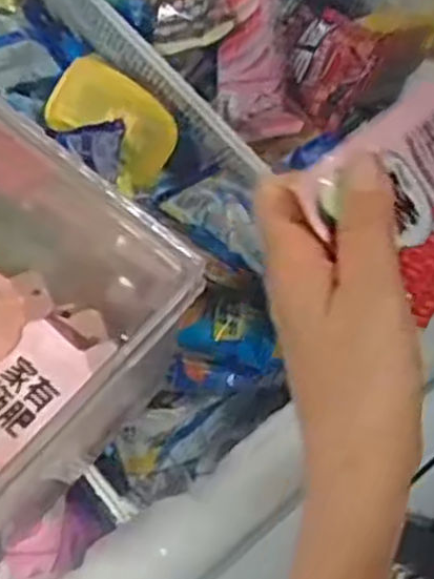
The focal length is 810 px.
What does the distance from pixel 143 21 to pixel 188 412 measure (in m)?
0.358

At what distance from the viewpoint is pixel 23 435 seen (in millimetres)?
411

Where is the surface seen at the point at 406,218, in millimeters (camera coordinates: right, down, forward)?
(76, -28, 326)

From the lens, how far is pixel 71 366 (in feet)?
1.402

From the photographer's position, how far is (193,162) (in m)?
0.724

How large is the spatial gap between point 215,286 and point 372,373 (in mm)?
356

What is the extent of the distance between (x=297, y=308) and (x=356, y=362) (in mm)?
30

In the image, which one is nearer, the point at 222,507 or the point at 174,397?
the point at 222,507

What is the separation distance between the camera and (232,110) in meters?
0.713

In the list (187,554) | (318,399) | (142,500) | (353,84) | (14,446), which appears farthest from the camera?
(353,84)

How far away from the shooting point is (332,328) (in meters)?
0.275

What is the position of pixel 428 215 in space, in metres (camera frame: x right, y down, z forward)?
(0.086, -0.030, 0.333)

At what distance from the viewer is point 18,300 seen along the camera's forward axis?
1.469 ft

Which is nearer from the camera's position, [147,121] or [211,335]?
[211,335]

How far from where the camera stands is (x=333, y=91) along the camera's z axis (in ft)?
2.329

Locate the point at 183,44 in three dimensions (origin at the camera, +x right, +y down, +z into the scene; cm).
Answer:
(-2.9, -21.0, 71.8)

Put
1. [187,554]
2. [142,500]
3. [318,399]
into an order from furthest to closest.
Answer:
[142,500] > [187,554] > [318,399]

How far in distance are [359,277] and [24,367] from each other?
0.709 ft

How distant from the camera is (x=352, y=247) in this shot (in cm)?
28.7

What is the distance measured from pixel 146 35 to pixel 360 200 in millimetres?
486

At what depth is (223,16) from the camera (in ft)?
2.320

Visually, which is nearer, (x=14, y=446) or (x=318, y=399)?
(x=318, y=399)
